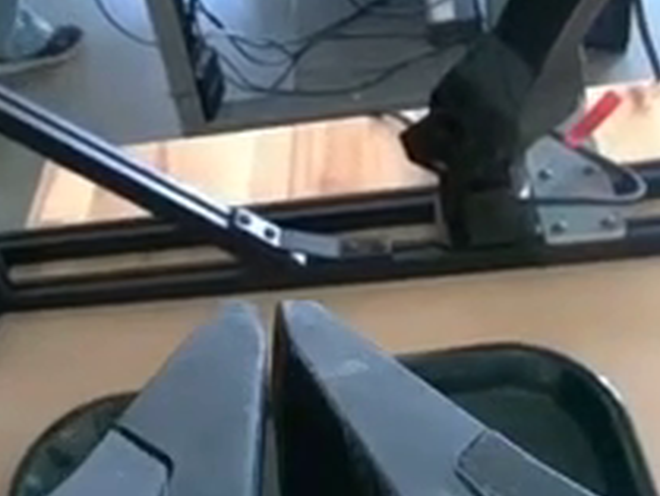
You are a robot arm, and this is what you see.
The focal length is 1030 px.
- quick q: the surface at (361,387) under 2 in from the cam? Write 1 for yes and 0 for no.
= 0
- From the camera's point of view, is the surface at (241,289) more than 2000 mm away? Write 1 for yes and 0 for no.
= 0
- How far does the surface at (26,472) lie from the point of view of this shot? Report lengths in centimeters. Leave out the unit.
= 67.5
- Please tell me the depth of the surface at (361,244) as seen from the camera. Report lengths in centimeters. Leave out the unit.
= 77.7
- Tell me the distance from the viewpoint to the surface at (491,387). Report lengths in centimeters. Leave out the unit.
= 69.9
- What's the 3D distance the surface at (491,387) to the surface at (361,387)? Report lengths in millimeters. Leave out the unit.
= 626
